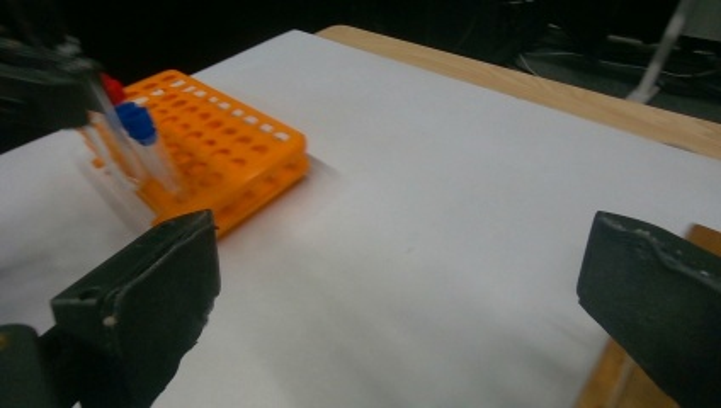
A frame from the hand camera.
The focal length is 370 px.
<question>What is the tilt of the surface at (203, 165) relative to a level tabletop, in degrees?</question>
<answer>0</answer>
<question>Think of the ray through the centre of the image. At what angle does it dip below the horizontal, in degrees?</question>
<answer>45</answer>
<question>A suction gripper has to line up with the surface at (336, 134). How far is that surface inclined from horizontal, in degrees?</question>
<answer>0</answer>
